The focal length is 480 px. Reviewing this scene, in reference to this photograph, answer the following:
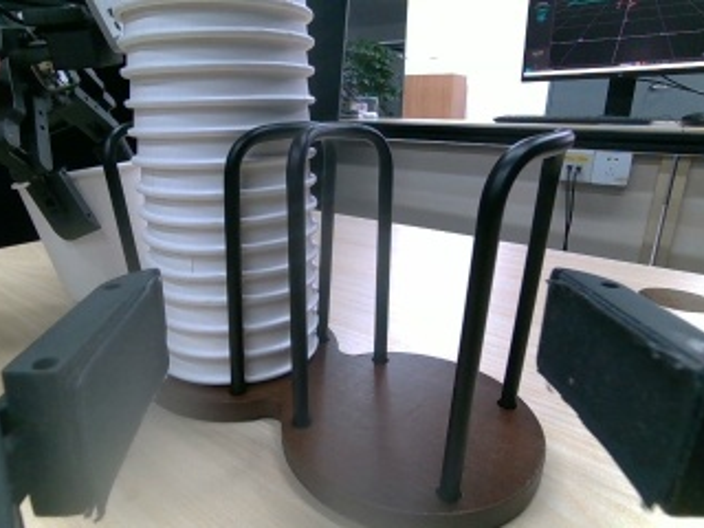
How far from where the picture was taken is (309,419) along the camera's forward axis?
19.5 cm

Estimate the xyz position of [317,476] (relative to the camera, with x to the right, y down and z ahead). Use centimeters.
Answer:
(-1.2, 7.6, 17.0)

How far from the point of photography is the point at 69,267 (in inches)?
11.36

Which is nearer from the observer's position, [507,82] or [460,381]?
[460,381]

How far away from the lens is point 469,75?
4248mm

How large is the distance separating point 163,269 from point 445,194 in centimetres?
148.3

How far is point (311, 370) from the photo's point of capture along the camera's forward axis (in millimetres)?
235

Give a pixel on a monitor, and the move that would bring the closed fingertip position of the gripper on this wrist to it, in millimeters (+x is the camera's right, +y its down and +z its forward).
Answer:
[639, 38], offset (872, -695, 1413)

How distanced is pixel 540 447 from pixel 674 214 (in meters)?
1.35

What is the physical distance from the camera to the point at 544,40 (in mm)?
1663

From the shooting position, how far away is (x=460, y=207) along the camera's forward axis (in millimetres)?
1596

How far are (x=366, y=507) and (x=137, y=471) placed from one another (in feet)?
0.30

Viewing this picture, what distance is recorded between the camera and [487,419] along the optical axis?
0.671 ft

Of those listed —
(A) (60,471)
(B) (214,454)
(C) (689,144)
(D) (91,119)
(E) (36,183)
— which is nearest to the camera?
(A) (60,471)

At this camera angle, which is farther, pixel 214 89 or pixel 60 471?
pixel 214 89

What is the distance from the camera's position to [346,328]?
0.31 meters

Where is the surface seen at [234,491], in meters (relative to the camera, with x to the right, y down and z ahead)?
(-0.044, 0.085, 0.175)

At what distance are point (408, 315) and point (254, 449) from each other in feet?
0.55
